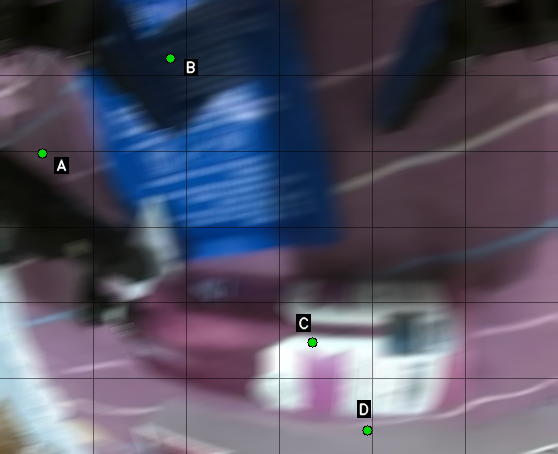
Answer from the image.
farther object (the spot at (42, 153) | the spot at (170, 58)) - the spot at (42, 153)
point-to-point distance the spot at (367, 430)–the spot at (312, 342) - 94 mm
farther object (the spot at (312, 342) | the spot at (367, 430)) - the spot at (367, 430)
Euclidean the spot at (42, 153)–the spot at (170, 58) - 124 mm
